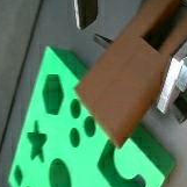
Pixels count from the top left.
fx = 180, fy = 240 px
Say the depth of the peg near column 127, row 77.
16.9 cm

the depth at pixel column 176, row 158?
22.6 cm

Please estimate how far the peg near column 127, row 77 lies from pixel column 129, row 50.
2.3 cm

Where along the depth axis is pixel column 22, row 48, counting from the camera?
41.4 cm

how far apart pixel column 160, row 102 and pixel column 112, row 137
5.1 cm

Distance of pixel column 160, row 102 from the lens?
13.0 cm

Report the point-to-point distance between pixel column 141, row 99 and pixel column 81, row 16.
7.7 cm

